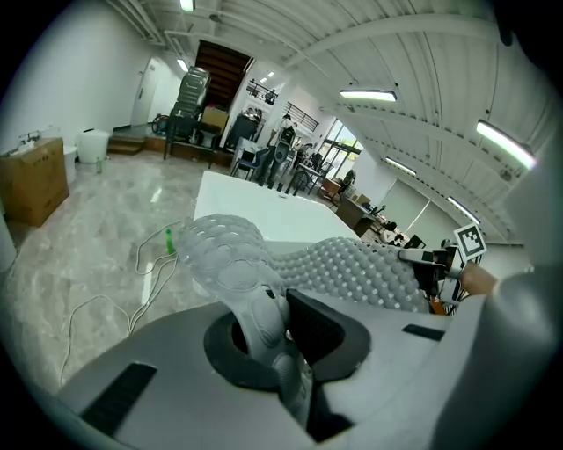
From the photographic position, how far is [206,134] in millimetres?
2345

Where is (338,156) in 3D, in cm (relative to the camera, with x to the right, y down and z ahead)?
(241.4, -285.4, 506.9)

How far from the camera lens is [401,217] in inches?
170.24

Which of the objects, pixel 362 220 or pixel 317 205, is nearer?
pixel 317 205

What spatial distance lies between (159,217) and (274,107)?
10.477ft

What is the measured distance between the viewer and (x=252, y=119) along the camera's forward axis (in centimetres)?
273.1

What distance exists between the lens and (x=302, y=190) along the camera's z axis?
14.133 feet

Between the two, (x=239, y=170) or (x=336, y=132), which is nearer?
(x=239, y=170)

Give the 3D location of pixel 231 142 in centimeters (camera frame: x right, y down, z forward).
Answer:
(-123.5, -199.8, 286.5)

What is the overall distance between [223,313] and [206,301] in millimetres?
905

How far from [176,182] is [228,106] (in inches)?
109.54

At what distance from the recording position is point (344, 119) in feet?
10.485

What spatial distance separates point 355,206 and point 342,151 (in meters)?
4.187

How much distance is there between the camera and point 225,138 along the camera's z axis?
2.710m

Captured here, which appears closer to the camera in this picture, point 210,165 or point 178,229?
point 178,229

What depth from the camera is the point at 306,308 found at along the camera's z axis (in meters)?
0.080

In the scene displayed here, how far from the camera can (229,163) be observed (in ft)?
9.684
